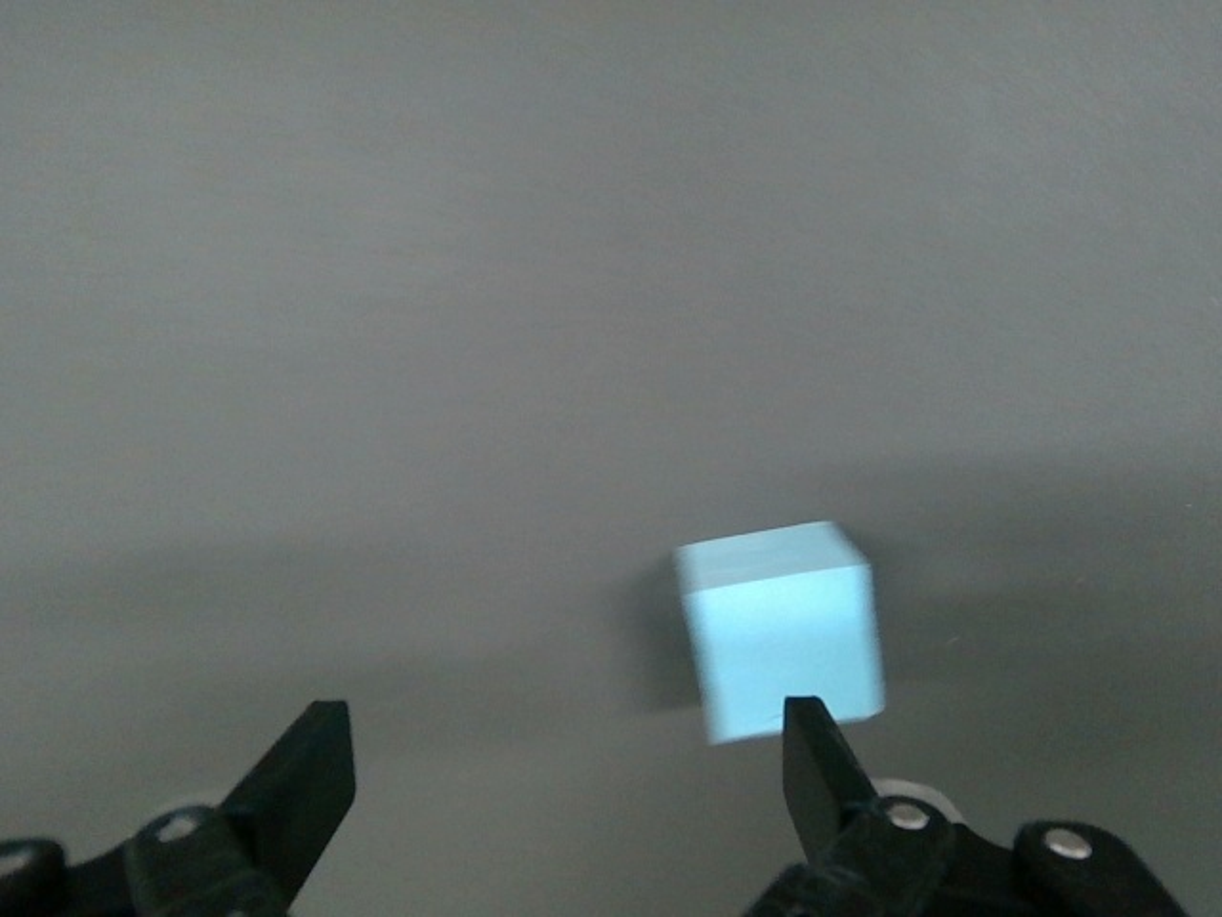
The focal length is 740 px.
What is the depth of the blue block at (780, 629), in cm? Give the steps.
Physical size ≈ 6.5 cm
Edges: (693, 644), (872, 615)
Size in the image = √((872 − 693)² + (644 − 615)²) = 181 px
Depth = focal length × physical size / size in the image = 740 × 6.5 / 181 = 26.6 cm
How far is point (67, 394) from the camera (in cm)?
32.0
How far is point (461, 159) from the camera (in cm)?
29.5
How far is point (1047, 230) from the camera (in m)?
0.290
